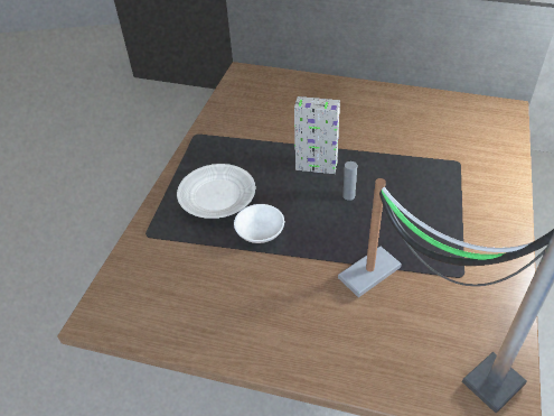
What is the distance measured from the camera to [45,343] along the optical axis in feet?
5.97

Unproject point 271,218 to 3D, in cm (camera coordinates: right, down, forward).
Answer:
(-1.1, 1.9, 112.2)

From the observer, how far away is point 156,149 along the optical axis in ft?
8.08

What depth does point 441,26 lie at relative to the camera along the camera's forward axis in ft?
4.39

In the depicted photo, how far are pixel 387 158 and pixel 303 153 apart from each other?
198 millimetres

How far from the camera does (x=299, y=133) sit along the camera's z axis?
3.792ft

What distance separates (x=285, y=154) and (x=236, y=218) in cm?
24.0

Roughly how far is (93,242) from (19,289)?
287mm

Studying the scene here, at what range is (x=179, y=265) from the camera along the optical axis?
1.06 meters

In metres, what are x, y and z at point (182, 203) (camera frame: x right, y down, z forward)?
(-0.189, -0.010, 1.150)

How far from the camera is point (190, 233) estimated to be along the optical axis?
111.4 cm

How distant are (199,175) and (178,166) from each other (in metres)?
0.07

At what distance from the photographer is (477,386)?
2.790ft

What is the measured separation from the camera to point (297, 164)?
47.90 inches

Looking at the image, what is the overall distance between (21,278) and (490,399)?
167.8cm

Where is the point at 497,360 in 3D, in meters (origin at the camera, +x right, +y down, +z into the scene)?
(0.322, 0.222, 0.812)

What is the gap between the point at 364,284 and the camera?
3.256 feet

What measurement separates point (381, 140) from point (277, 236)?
388mm
